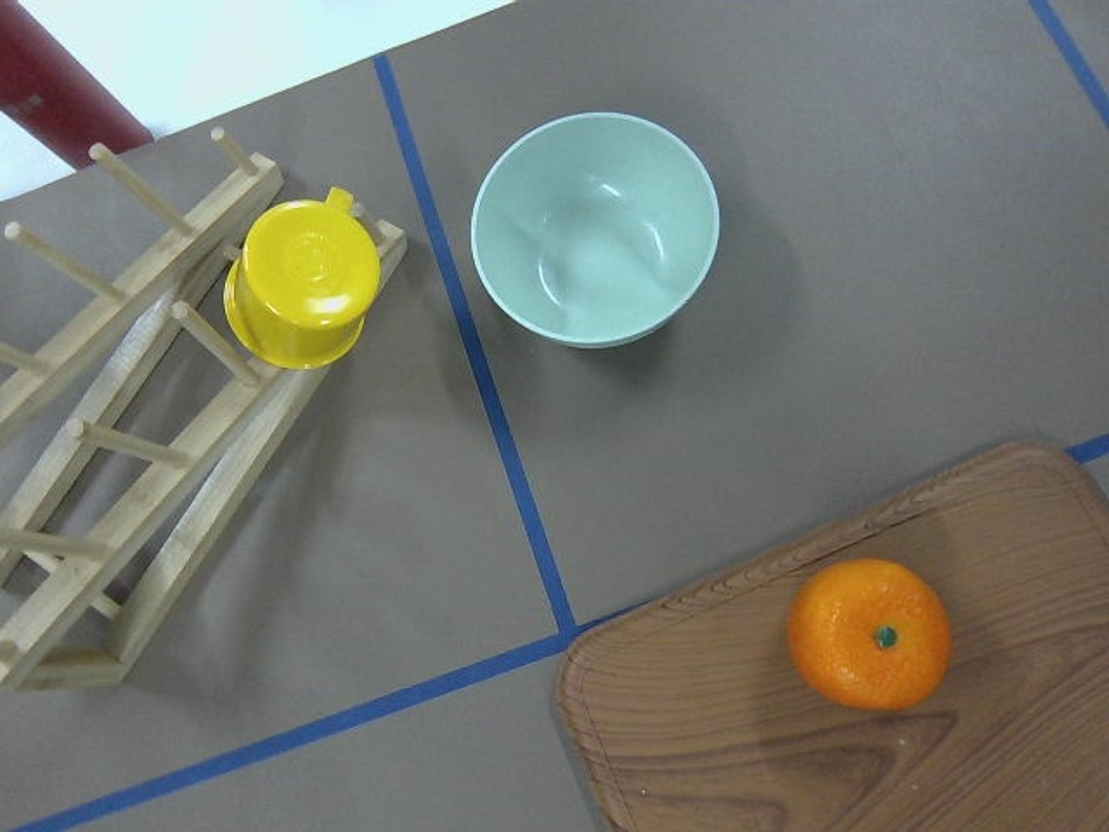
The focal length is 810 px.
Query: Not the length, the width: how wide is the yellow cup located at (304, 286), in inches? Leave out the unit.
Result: 3.2
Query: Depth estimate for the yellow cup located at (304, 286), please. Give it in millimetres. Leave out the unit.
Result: 378
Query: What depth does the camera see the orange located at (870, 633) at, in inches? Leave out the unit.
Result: 14.4
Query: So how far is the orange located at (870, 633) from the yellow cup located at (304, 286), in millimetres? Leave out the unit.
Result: 307
